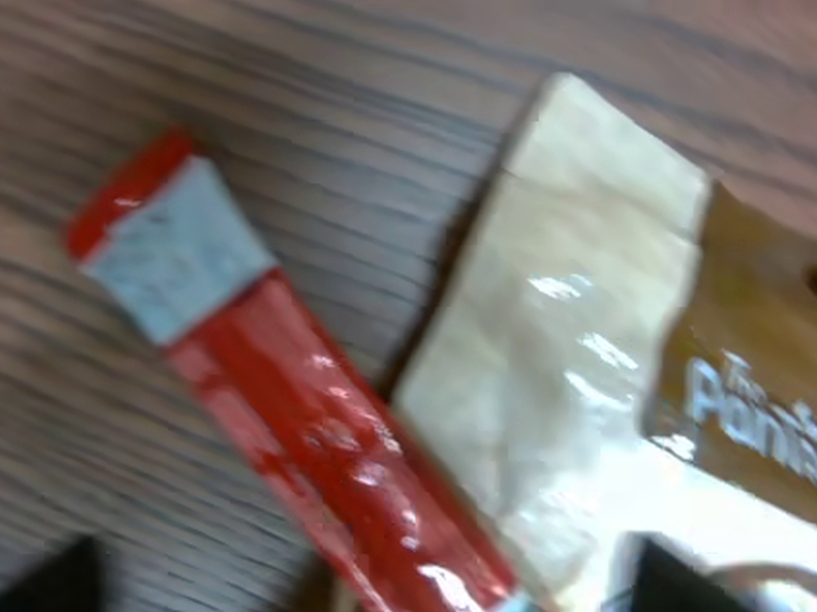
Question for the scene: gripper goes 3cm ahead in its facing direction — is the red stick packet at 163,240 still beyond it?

yes

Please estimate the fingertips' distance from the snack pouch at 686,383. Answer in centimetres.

roughly 8.4cm

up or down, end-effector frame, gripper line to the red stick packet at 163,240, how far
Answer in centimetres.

up: 3.7cm

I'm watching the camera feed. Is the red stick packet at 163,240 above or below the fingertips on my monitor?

above

